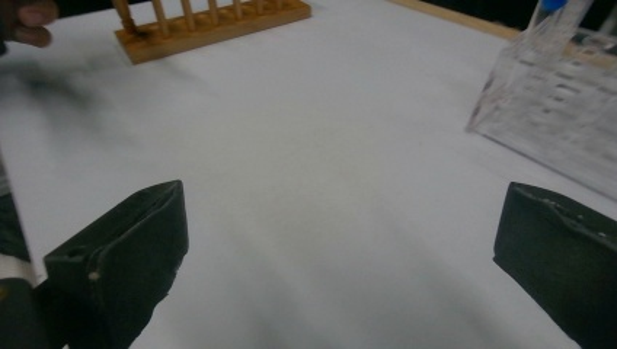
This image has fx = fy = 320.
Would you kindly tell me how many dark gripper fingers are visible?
There are two dark gripper fingers visible.
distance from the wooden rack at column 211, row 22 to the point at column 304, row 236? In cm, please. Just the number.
31.2
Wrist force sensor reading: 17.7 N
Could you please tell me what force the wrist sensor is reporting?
17.7 N
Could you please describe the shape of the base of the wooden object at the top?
The base is a long, straight, rectangular bar.
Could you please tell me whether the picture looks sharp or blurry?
Somewhat blurry
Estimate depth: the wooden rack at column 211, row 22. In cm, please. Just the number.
38.1
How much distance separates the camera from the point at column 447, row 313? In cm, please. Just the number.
16.1
